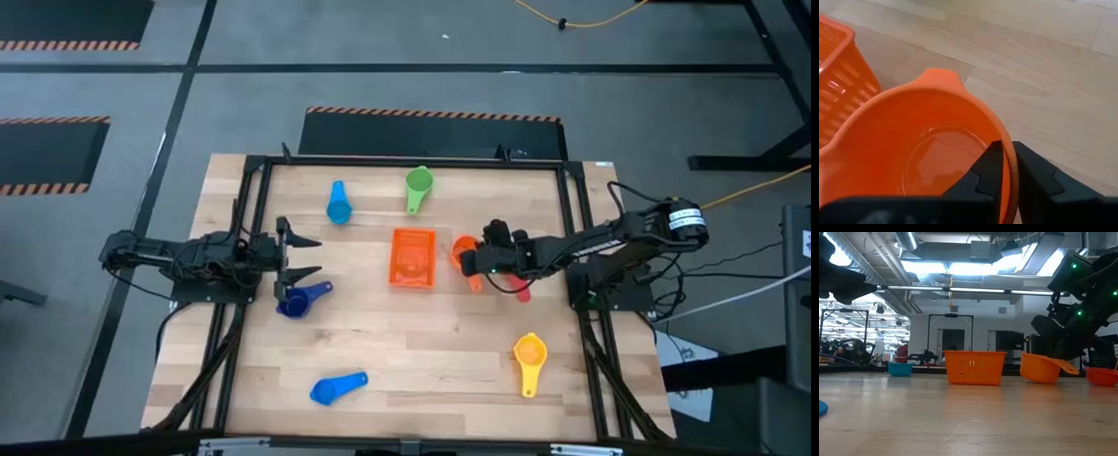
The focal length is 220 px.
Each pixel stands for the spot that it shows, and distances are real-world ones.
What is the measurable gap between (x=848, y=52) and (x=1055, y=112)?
140mm

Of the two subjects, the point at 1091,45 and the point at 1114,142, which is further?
the point at 1091,45

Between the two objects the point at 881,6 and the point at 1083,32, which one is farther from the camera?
the point at 881,6

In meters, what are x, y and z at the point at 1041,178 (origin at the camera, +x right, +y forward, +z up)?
(0.023, 0.066, -0.021)

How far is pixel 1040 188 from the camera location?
6.4 cm

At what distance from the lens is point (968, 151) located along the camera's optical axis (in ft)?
0.411

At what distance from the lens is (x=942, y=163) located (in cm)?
12.7

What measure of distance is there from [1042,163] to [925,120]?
7.0 centimetres

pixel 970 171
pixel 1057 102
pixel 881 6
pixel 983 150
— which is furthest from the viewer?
pixel 881 6

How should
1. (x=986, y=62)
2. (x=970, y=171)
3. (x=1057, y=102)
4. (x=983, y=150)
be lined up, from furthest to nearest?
1. (x=986, y=62)
2. (x=1057, y=102)
3. (x=983, y=150)
4. (x=970, y=171)

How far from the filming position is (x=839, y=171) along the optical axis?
10.0 cm

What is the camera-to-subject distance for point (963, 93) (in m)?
0.100

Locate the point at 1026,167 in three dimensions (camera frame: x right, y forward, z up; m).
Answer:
(0.021, 0.077, -0.020)

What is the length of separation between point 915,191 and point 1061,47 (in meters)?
0.150

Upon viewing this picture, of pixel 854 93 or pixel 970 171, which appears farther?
pixel 854 93

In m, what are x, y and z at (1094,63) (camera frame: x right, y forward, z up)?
(0.097, 0.157, 0.037)

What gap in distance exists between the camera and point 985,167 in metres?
0.073

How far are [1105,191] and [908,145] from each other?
0.120 metres

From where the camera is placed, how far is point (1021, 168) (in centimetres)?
8.4

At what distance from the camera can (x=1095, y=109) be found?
0.142 metres

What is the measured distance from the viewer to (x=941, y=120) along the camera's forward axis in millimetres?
124
